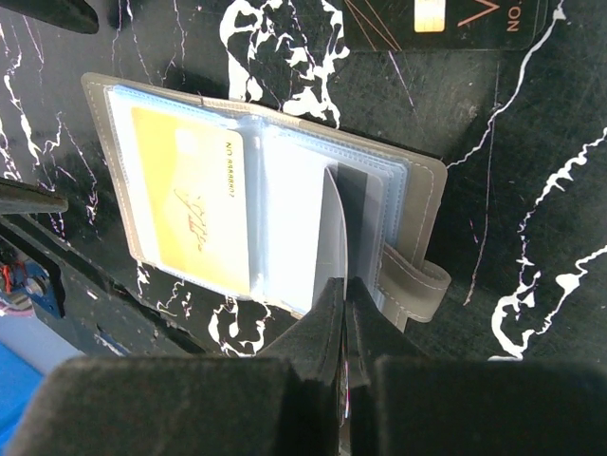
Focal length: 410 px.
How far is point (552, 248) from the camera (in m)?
0.136
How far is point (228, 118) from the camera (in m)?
0.160
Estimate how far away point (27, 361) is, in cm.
52.9
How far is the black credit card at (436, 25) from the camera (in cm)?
11.3
